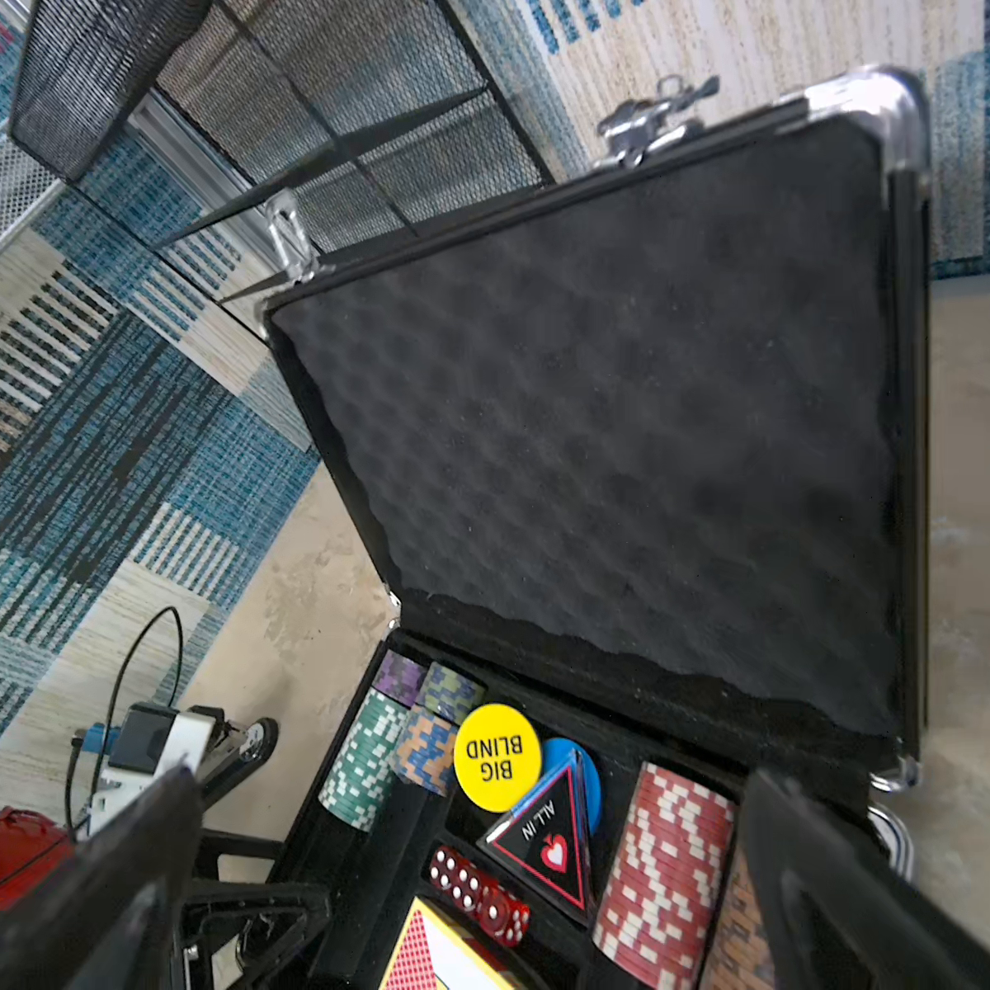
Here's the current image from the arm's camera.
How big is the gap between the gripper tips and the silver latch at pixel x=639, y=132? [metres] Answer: 0.157
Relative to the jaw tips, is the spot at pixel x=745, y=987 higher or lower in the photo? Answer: lower
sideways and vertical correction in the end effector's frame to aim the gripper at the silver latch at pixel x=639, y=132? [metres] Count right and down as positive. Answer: (0.043, -0.101)
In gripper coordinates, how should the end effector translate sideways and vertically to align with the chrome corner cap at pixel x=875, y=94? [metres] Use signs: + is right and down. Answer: (0.084, -0.105)
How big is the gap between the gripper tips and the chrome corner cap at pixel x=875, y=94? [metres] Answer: 0.156
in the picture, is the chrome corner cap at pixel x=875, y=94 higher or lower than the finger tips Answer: higher
